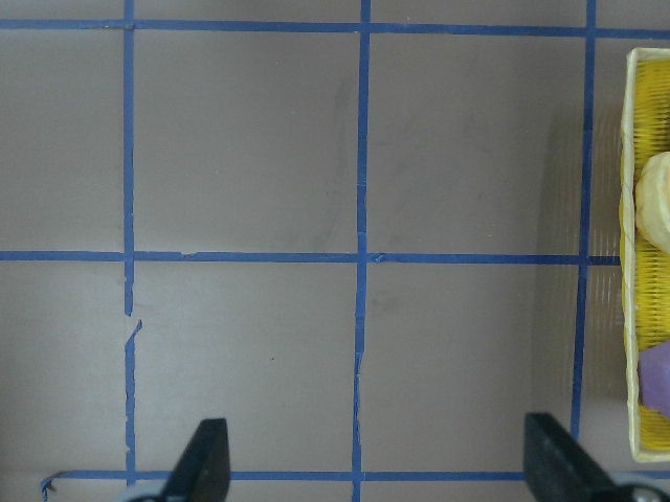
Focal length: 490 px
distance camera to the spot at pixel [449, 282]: 51.5 centimetres
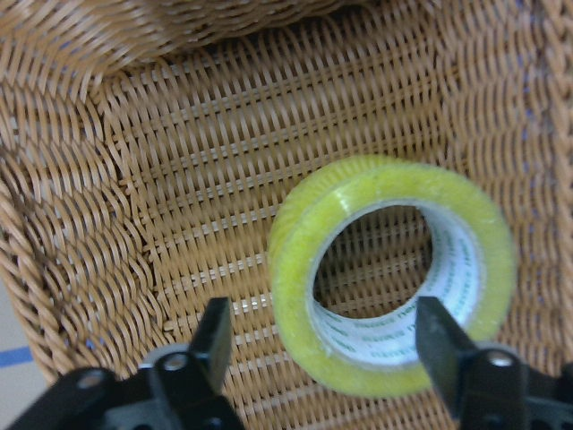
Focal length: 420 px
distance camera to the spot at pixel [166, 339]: 23.5 centimetres
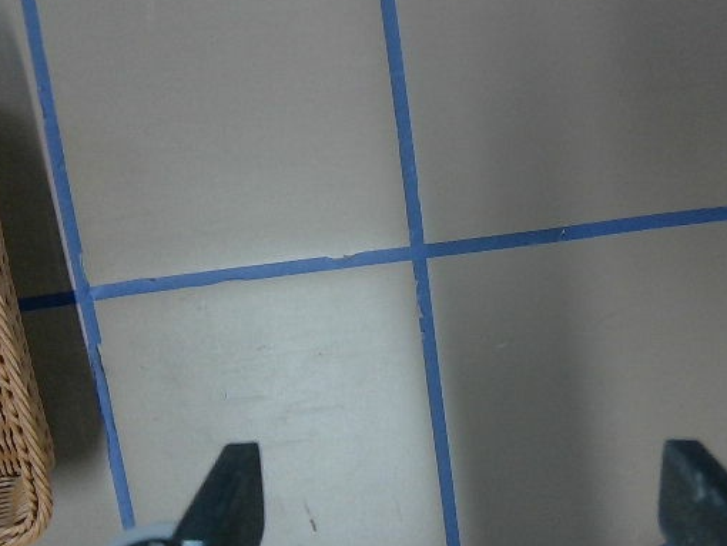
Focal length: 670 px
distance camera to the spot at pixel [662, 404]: 45.9 centimetres
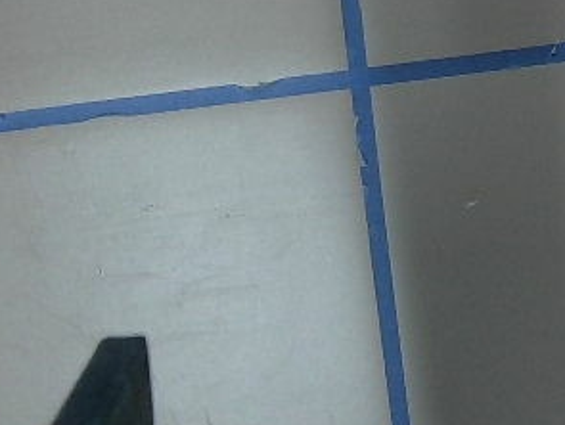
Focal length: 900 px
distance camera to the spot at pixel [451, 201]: 46.7 centimetres
